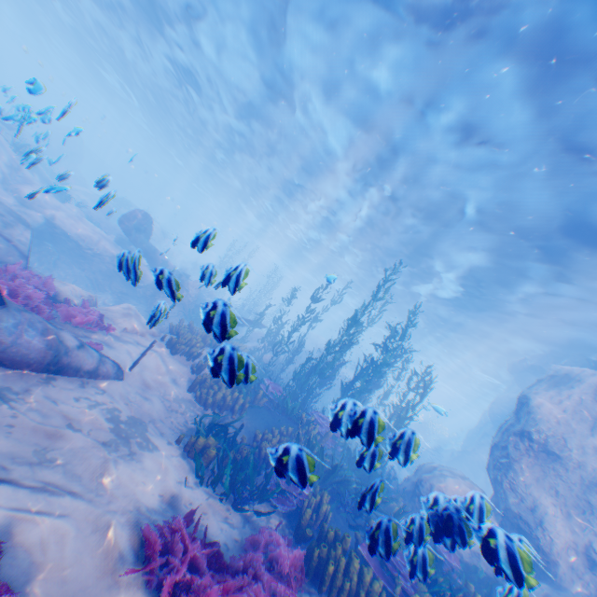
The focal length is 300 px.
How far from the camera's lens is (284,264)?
2307 inches

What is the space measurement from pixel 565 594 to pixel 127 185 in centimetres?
6522

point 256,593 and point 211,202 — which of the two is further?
point 211,202

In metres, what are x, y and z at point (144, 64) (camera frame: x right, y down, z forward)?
(-12.50, -18.92, 24.17)

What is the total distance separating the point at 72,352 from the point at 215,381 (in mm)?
4622

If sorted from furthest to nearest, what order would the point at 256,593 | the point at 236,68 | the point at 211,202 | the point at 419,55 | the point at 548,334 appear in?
the point at 211,202
the point at 548,334
the point at 236,68
the point at 419,55
the point at 256,593

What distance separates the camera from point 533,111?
8562mm

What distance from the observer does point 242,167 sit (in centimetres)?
2866

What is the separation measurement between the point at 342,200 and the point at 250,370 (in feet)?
61.7

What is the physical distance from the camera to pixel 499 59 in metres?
8.07

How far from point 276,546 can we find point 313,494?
2.32 meters

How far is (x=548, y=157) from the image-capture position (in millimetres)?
9297

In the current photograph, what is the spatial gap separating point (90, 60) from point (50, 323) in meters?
42.0

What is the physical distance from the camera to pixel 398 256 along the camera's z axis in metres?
22.0

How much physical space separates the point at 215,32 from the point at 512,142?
585 inches

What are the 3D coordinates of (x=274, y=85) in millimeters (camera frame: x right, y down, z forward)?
(-1220, -10934, 15312)

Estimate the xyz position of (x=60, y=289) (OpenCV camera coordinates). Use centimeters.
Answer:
(-715, -27, 895)

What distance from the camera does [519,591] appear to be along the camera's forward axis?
4137 millimetres

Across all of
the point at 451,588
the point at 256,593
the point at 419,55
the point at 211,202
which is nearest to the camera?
the point at 256,593

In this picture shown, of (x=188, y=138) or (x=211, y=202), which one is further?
(x=211, y=202)

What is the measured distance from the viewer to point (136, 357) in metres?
8.06

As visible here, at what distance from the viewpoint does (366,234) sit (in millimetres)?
22734

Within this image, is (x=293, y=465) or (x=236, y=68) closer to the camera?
(x=293, y=465)
